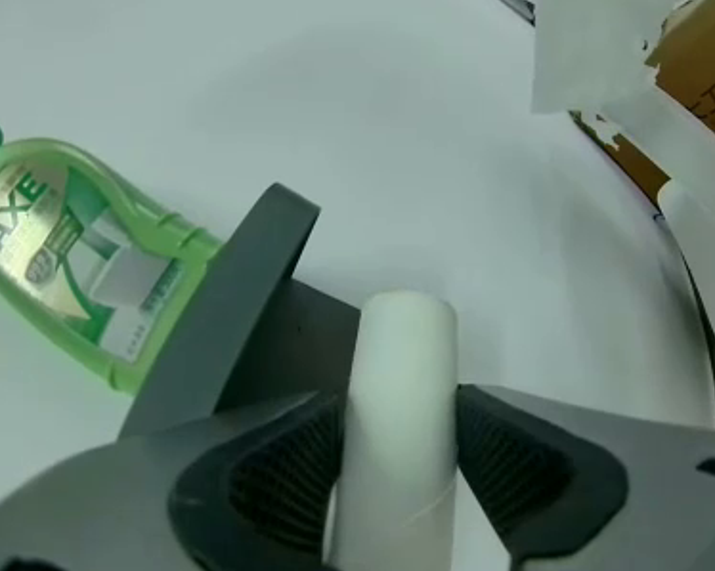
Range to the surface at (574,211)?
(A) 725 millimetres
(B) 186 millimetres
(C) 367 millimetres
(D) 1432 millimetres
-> C
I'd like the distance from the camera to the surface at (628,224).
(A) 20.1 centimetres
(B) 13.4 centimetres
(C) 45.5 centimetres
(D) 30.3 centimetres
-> C
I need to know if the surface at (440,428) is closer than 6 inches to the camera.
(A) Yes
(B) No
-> A
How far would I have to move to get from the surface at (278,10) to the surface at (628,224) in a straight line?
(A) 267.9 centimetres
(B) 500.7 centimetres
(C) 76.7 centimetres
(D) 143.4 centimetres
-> C
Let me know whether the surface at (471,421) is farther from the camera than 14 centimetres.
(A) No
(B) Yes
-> A
